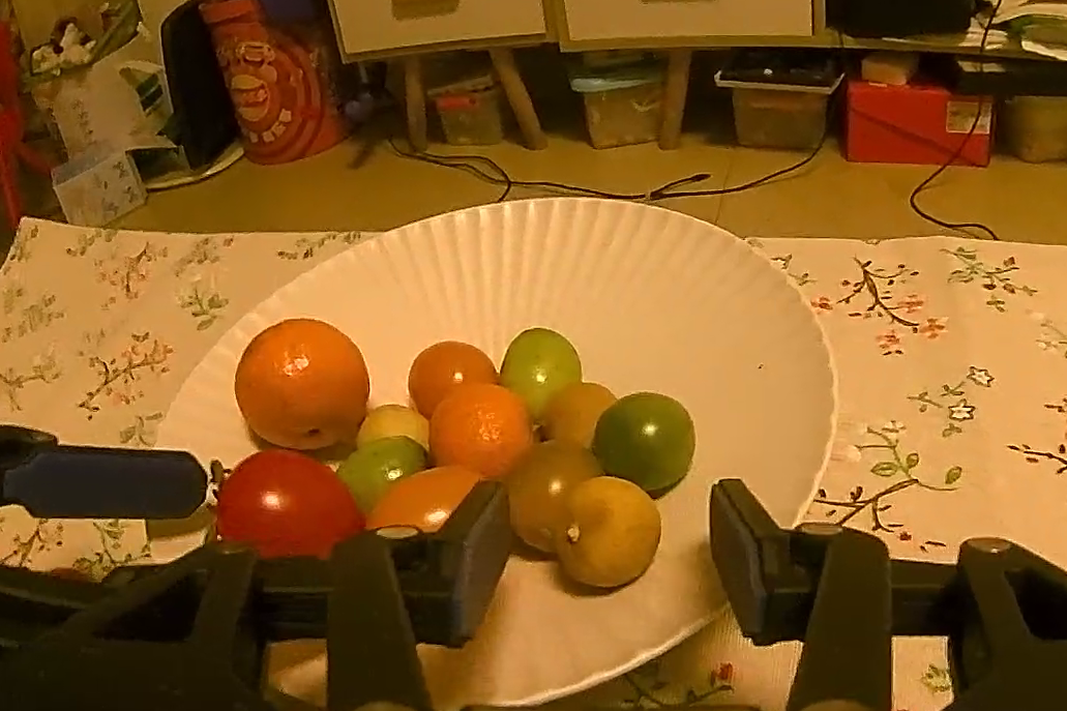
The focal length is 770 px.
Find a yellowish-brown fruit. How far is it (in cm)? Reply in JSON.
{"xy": [612, 538], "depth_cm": 16.9}
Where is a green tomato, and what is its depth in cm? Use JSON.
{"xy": [646, 436], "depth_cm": 20.0}
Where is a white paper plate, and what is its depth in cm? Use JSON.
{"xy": [669, 304], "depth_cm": 26.3}
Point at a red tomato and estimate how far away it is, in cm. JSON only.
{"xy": [278, 501], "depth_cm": 17.2}
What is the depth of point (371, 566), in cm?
8.5
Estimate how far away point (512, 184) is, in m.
1.168
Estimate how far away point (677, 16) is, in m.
1.042
